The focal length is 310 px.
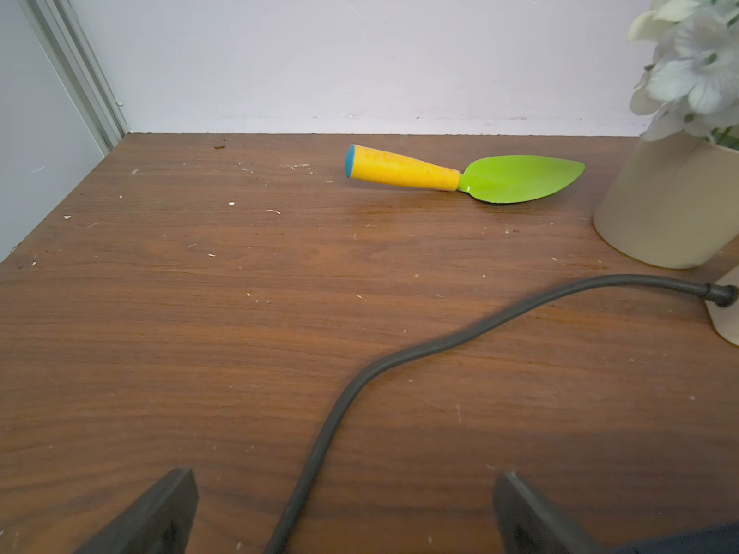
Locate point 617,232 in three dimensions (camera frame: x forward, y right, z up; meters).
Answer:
(0.267, 0.194, 0.032)

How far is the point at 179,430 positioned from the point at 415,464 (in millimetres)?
127

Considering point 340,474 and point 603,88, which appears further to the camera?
point 603,88

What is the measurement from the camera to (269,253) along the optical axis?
266 mm

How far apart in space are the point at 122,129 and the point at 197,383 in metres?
0.402

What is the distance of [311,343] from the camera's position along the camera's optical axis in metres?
0.202

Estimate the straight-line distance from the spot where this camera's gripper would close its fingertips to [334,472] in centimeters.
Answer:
6.9

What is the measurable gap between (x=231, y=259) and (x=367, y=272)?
117 millimetres

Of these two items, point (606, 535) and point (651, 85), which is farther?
point (651, 85)

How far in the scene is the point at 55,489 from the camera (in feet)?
0.438

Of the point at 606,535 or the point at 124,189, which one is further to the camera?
the point at 124,189

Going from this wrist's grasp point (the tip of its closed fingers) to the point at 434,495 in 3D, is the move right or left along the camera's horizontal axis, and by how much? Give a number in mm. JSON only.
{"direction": "right", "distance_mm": 40}

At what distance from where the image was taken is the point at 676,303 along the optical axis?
248 millimetres

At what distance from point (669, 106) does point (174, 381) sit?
1.105 feet

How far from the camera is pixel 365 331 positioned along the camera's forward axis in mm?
212

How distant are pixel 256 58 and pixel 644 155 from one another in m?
0.396

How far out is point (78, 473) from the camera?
139 mm

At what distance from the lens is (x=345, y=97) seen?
41.0 centimetres

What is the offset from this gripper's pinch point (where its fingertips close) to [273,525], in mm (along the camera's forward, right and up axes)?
(40, -35, -50)

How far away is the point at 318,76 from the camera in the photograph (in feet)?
1.293

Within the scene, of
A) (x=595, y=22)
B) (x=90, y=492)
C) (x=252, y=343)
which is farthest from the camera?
(x=595, y=22)

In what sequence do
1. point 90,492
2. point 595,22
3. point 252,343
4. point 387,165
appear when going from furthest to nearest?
point 595,22 > point 387,165 > point 252,343 > point 90,492

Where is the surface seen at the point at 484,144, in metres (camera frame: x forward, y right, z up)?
(0.424, 0.145, 0.157)

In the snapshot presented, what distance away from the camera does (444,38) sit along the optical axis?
377mm

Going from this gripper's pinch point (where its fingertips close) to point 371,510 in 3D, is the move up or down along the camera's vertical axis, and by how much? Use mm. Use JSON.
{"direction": "down", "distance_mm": 47}

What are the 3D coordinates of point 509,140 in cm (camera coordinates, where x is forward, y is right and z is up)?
(43.3, 17.9, 16.5)

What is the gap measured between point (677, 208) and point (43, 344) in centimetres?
43.9
